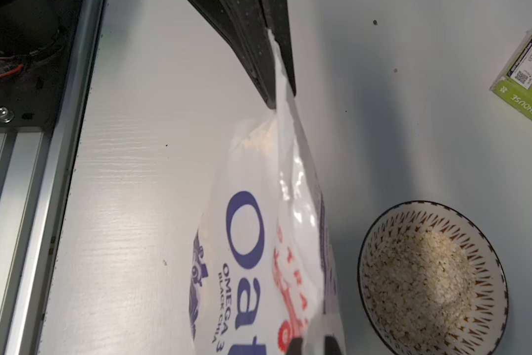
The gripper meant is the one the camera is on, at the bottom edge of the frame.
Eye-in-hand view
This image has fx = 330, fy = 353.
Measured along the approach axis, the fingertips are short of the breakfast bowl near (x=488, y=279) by 14.1 centimetres.
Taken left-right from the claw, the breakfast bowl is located 14.7 centimetres right.
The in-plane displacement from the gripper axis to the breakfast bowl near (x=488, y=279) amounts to 14.7 centimetres right and 11.4 centimetres down.
